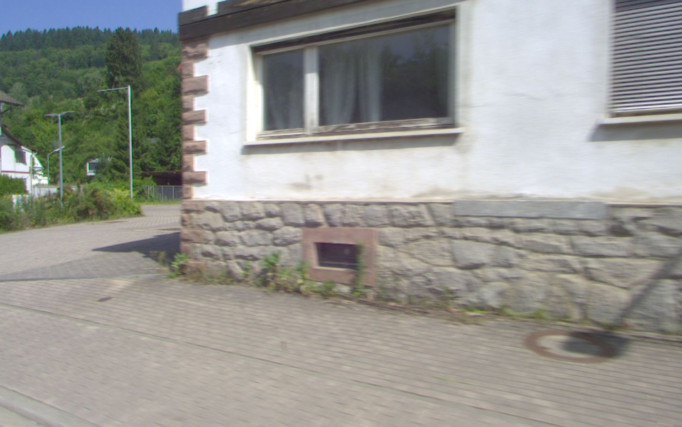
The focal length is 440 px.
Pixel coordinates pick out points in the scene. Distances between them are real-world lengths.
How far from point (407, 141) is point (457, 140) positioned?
577 millimetres

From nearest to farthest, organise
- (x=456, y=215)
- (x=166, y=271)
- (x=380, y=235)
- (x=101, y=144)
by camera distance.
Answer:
(x=456, y=215) → (x=380, y=235) → (x=166, y=271) → (x=101, y=144)

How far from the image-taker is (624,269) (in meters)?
4.33

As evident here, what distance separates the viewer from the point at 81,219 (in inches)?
819

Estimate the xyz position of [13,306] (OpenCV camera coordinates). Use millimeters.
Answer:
(-4625, 1261, 6189)

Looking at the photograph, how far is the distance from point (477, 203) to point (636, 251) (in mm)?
1529

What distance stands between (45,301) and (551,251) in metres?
6.67

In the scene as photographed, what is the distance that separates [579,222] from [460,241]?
120cm

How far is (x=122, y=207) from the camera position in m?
23.3

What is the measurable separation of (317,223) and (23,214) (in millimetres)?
18232

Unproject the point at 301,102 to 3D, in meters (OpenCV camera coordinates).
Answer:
(-0.58, -1.56, 6.49)

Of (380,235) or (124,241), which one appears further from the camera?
(124,241)

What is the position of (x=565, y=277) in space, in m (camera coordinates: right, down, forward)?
(2.28, 0.62, 4.57)

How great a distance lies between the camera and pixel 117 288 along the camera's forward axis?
6.65 metres

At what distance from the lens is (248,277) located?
6416 mm

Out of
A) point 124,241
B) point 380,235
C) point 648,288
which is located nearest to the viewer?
point 648,288

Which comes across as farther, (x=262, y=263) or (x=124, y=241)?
(x=124, y=241)

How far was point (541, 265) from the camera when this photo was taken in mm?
4688

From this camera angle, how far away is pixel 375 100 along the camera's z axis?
19.6 ft

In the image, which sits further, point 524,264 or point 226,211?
point 226,211

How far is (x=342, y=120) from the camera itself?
20.4 ft

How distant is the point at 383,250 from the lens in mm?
5471

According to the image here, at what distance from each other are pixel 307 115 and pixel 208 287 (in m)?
2.75
